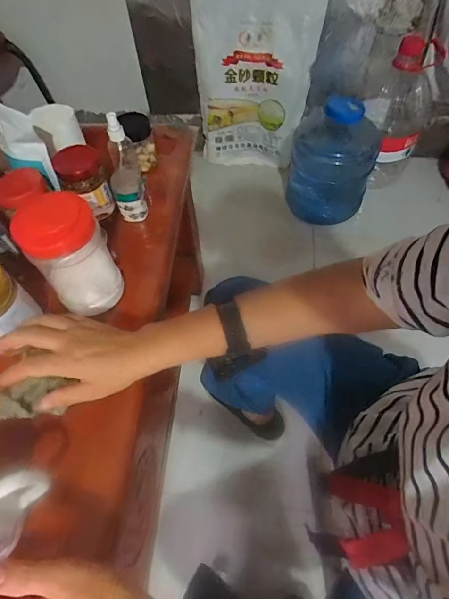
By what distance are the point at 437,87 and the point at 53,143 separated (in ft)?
3.863

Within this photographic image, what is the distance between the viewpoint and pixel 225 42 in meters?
1.125

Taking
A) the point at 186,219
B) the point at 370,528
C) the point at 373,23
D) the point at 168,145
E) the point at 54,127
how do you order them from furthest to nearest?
the point at 373,23 → the point at 186,219 → the point at 168,145 → the point at 54,127 → the point at 370,528

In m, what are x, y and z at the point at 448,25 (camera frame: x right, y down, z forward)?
(0.623, -0.760, 1.007)

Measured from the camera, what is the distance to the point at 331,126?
3.227 feet

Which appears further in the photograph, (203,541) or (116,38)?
(116,38)

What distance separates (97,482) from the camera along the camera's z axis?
0.420 meters

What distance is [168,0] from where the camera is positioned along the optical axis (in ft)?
3.375

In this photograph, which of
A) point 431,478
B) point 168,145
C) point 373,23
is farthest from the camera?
point 373,23

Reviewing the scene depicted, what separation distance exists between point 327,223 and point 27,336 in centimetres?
104.4

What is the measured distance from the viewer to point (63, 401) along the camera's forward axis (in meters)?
0.373

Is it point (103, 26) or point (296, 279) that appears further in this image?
point (103, 26)

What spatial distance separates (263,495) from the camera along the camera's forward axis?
2.615ft

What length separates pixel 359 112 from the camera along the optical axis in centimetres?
98.5

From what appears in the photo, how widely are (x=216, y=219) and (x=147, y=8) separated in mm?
640

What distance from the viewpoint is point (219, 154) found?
4.484 feet

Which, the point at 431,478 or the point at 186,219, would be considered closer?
the point at 431,478

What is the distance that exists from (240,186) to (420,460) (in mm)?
1204

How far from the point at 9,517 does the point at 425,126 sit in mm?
1486

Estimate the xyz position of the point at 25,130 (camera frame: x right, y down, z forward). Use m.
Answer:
(-0.263, -0.223, 0.479)

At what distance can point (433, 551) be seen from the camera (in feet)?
0.888

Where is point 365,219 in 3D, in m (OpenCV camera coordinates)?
(0.550, -0.314, 1.416)

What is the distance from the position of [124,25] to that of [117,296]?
1110 millimetres
